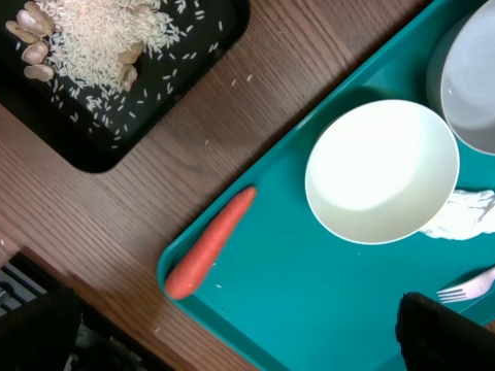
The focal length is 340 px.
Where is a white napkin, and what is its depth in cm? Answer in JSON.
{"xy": [477, 212], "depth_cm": 30.8}
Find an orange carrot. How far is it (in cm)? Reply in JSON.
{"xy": [187, 277], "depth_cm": 31.6}
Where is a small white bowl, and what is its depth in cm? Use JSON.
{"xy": [381, 175], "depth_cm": 30.2}
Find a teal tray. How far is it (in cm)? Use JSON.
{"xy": [301, 308], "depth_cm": 36.4}
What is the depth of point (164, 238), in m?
0.34
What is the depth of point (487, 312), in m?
0.35
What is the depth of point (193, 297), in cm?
35.6
